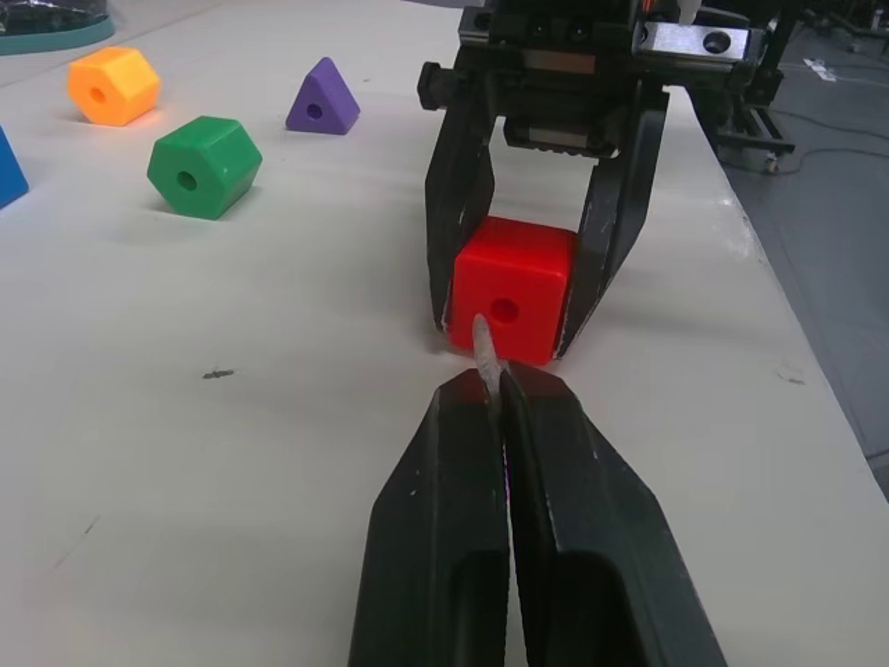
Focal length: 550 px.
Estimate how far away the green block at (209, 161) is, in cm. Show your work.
Real size ≈ 3.9 cm
Endpoints: (163, 197), (246, 133)
Size in the image = √((246 - 163)² + (197 - 133)²) = 105 px
Depth = focal length · real size / size in the image = 550 · 3.9 / 105 = 20.4 cm
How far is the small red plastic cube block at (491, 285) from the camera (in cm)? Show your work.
Real size ≈ 2.9 cm
Endpoints: (453, 278), (562, 300)
Size in the image = √((562 - 453)² + (300 - 278)²) = 111 px
Depth = focal length · real size / size in the image = 550 · 2.9 / 111 = 14.4 cm
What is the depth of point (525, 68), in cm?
15.3
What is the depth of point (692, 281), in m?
0.19
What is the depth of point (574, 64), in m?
0.14
